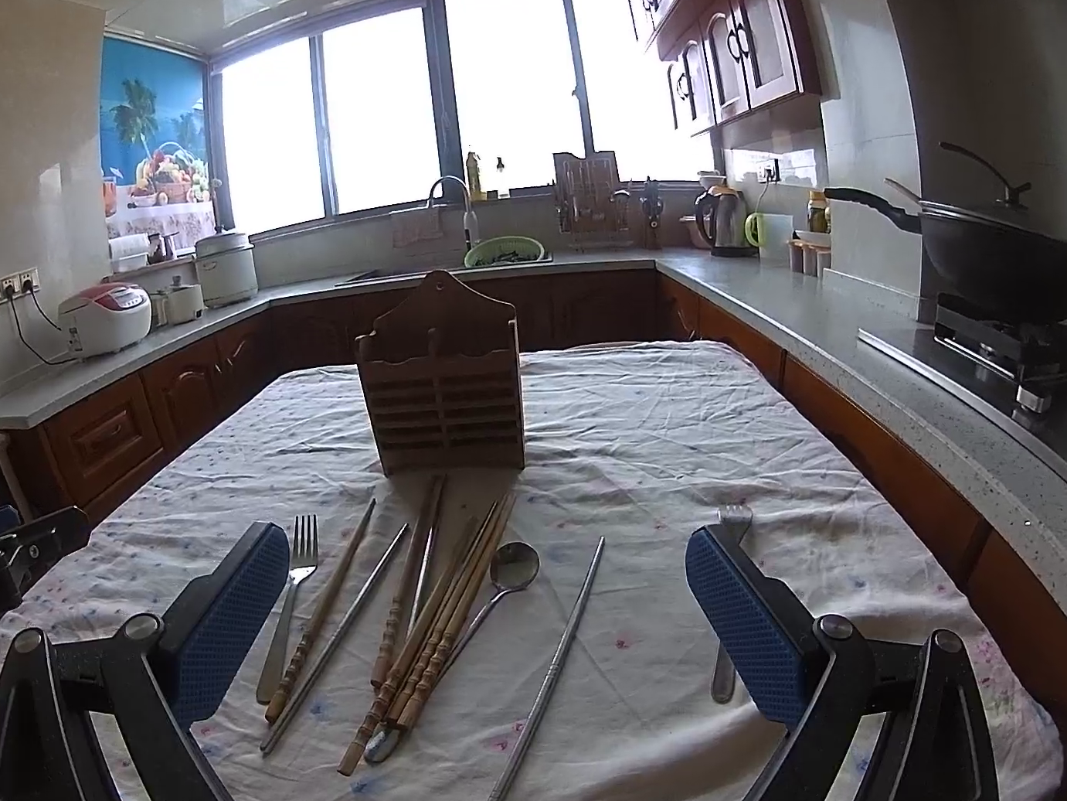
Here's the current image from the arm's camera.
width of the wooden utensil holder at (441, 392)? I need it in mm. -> 143 mm
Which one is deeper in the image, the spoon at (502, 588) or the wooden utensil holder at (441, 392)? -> The wooden utensil holder
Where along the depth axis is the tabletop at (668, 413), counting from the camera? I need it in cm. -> 50.1 cm
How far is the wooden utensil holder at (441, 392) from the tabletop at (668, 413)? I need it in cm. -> 25.6 cm
